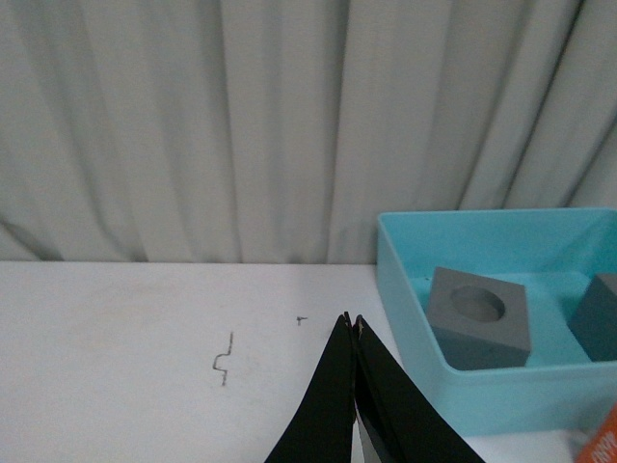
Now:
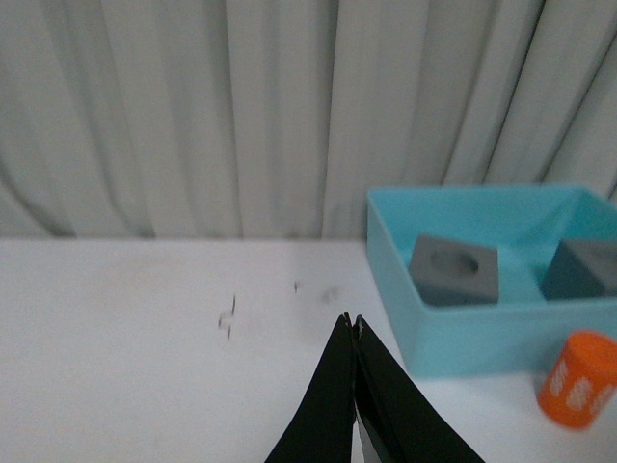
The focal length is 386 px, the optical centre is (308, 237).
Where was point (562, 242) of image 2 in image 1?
[596, 277]
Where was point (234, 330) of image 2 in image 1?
[231, 374]
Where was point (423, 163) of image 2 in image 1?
[439, 184]
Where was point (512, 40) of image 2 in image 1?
[543, 50]
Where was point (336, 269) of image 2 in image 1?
[344, 300]
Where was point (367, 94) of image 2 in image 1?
[379, 110]
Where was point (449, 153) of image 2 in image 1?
[468, 174]
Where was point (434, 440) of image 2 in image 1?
on the gripper
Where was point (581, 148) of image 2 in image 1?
[616, 167]
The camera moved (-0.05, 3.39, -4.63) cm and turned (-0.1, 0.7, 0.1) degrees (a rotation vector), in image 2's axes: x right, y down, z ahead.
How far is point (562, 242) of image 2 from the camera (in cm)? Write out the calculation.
In image 1: (596, 277)
Lens distortion: small
With the camera's turn undone = (596, 277) rotated by (0.1, -0.7, -0.1) degrees = (589, 275)
Parallax in y = 275 − 242 = 33 px
Pixels from centre = 275 − 237 = 38 px
Depth = (focal length × move down − pixels from centre × move ahead) / parallax = (386 × 3.39 − 38 × (-4.63)) / 33 = (1308.54 − (-175.94)) / 33 = 1484.48 / 33 = 45.0 cm
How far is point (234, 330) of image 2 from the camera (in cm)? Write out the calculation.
In image 1: (231, 374)
Lens distortion: small
With the camera's turn undone = (231, 374) rotated by (0.1, -0.7, -0.1) degrees = (226, 374)
Parallax in y = 374 − 330 = 44 px
Pixels from centre = 374 − 237 = 137 px
Depth = (focal length × move down − pixels from centre × move ahead) / parallax = (386 × 3.39 − 137 × (-4.63)) / 44 = (1308.54 − (-634.31)) / 44 = 1942.85 / 44 = 44.2 cm
